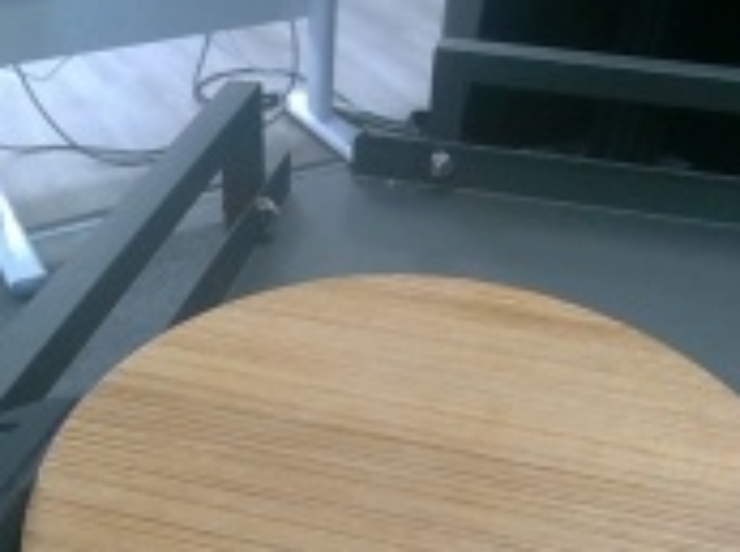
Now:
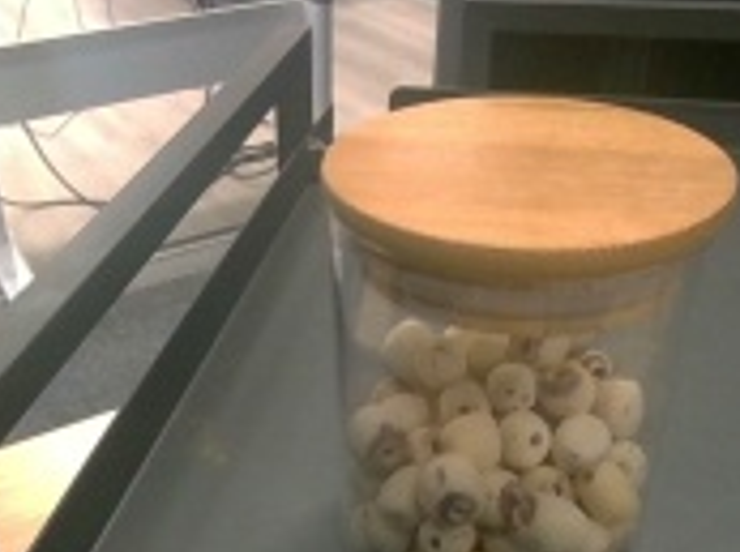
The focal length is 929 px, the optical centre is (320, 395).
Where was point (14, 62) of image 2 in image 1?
[6, 1]
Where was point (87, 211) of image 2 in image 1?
[76, 161]
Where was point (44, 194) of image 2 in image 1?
[35, 139]
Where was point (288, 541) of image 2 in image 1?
out of view
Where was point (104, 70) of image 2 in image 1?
[99, 14]
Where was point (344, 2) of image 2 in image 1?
out of view
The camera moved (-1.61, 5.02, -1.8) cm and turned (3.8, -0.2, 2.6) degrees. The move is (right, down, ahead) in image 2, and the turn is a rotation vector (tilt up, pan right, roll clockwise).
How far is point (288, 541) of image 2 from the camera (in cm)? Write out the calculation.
Same point in image 1: out of view, so can't triangulate
Estimated depth ≈ 20.4 cm
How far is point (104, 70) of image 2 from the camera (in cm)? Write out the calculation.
Same point in image 1: (99, 14)
Lens distortion: small
Without the rotation = (99, 14) rotated by (-3.8, 0.2, -2.6) degrees = (92, 94)
Parallax in y = 94 - 70 = 24 px
Pixels from centre = 94 - 395 = -301 px
Depth = (focal length * move down - pixels from centre * move ahead) / parallax = (929 * 5.02 - (-301) * (-1.8)) / 24 = (4663.58 - 541.8) / 24 = 4121.78 / 24 = 171.7 cm
